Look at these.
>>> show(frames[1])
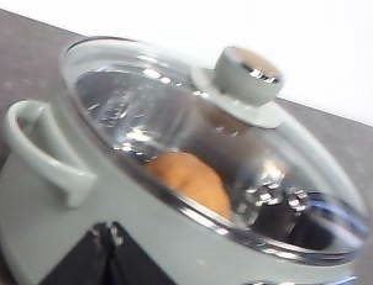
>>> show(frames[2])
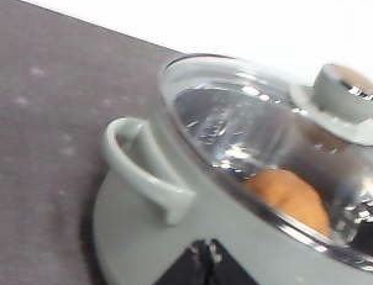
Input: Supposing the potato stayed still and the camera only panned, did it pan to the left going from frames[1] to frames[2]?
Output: yes
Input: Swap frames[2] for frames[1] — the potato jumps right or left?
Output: left
